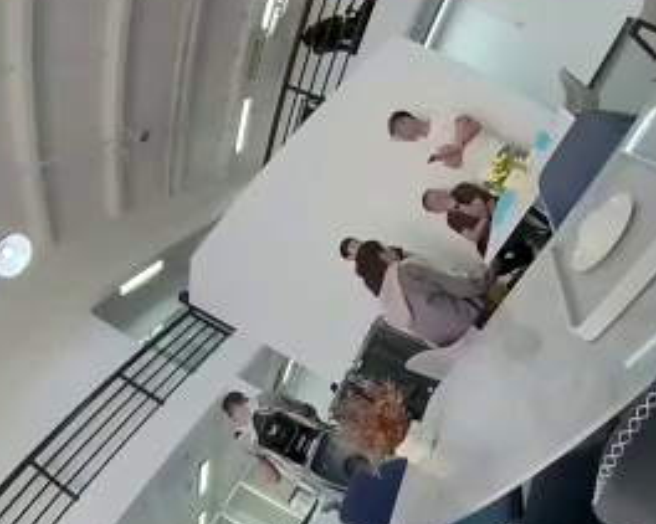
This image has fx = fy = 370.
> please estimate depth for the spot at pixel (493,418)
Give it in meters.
That's 0.64 meters.
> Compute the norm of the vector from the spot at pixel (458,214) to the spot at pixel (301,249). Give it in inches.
About 68 inches apart.
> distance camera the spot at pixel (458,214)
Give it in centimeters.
Roughly 327 centimeters.
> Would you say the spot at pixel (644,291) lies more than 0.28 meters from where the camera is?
yes
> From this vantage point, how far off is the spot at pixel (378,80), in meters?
It's 3.34 meters away.
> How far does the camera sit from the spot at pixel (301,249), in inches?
It's 168 inches away.
